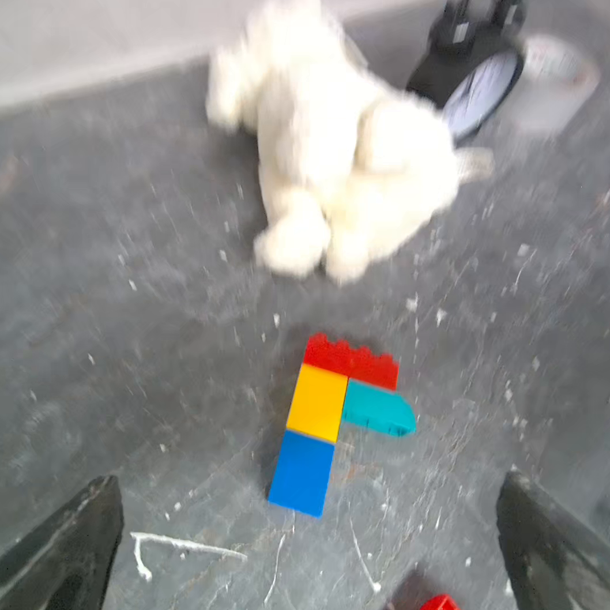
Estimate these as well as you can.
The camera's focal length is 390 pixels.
Placing a thin print of this photo face down on a lightbox and looking down through the paper, which side would the black alarm clock appear on: right or left? left
If the gripper and the black alarm clock were listed in the camera's left-to-right order, would the black alarm clock come first? no
Scanning upward from the bottom edge of the image, which of the yellow brick @ [322, 386] or the black alarm clock do you hit last? the black alarm clock
Printing this photo line by line beginning at the top, would the yellow brick @ [322, 386] start printing later than the black alarm clock? yes
